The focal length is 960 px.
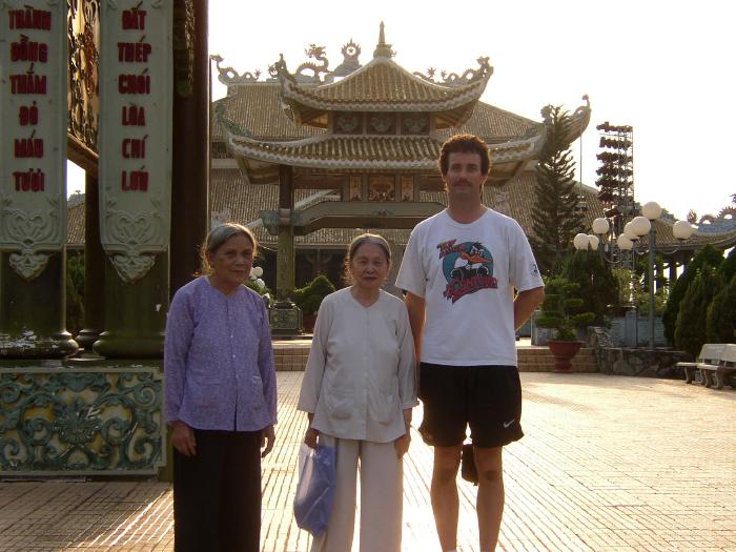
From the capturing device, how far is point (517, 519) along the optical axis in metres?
5.11

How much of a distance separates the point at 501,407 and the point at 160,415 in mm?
2869

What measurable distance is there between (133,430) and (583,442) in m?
3.95

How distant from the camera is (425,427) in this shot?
160 inches

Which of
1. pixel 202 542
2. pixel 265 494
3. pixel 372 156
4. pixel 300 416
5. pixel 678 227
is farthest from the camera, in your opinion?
pixel 372 156

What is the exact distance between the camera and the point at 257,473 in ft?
12.3

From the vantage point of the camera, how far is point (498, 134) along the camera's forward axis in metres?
45.5

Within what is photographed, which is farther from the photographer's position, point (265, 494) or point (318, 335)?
point (265, 494)

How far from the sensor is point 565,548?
451cm

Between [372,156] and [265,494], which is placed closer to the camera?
[265,494]

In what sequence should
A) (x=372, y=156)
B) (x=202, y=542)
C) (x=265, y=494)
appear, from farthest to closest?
(x=372, y=156) → (x=265, y=494) → (x=202, y=542)

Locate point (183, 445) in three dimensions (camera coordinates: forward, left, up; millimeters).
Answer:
(3592, 693, -636)

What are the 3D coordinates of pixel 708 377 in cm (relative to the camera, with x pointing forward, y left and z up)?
(1449, -516, -155)

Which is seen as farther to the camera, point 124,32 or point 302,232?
point 302,232

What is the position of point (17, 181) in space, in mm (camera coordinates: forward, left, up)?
(6062, 2223, 600)

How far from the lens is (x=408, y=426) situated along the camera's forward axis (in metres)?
3.98

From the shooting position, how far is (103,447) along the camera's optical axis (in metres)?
6.04

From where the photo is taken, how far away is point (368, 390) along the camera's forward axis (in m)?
3.89

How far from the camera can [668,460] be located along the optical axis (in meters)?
7.12

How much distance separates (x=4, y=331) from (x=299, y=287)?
3232 cm

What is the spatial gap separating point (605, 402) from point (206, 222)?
6.52 metres

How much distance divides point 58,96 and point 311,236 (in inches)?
1248

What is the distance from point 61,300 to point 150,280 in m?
0.58
